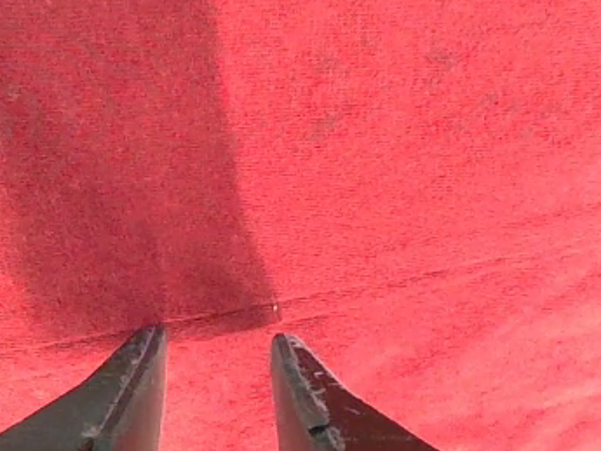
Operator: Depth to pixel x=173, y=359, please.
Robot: That's 15.7 centimetres.
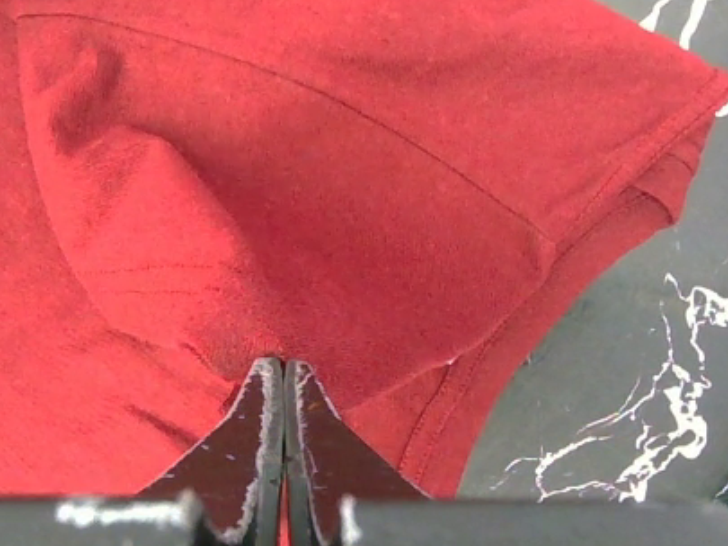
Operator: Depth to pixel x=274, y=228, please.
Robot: That's 25.6 centimetres.
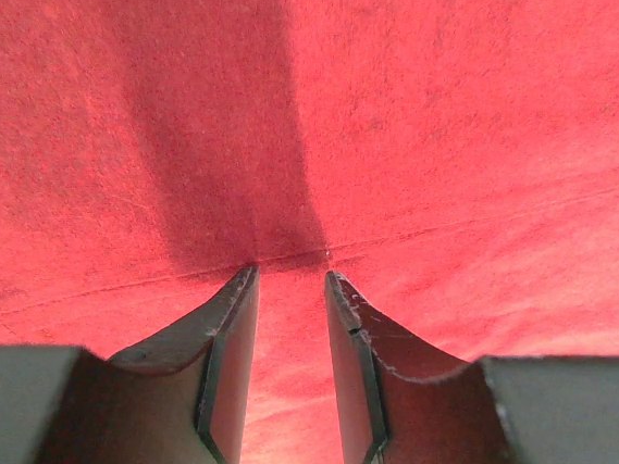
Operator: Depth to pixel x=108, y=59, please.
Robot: That's 10.2 centimetres.
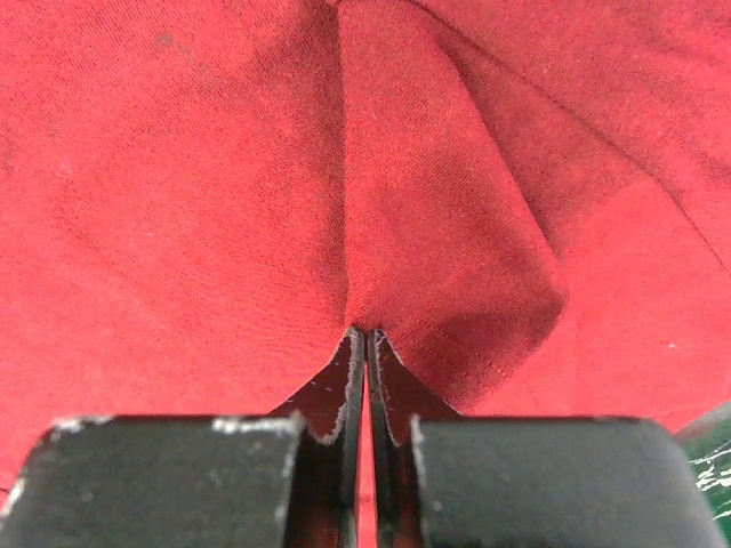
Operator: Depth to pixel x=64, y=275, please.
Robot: That's 13.1 centimetres.
